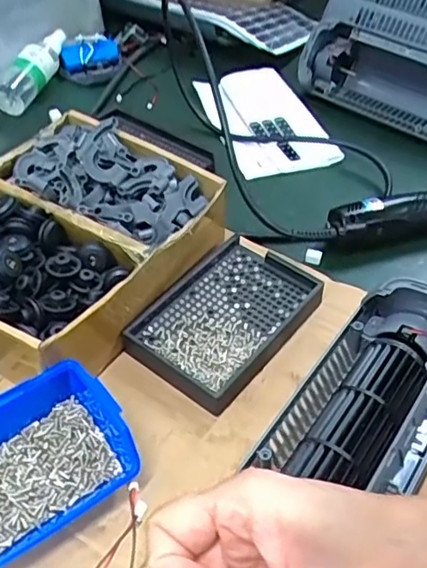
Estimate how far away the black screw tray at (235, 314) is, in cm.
45.2
